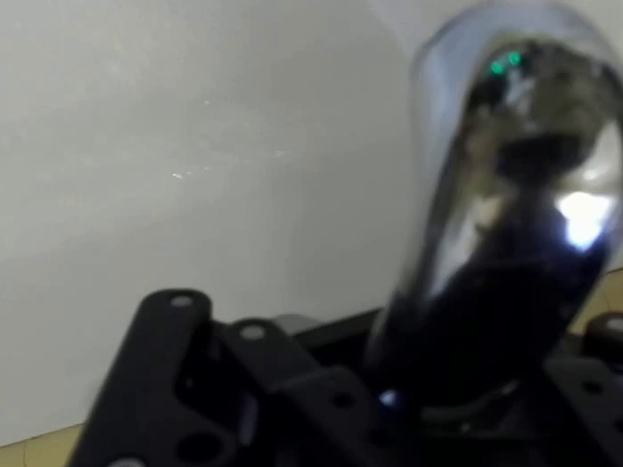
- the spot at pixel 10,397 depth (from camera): 39.5 centimeters
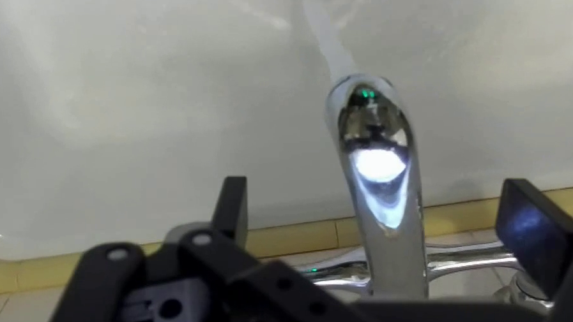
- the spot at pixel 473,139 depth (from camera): 52.1 centimeters
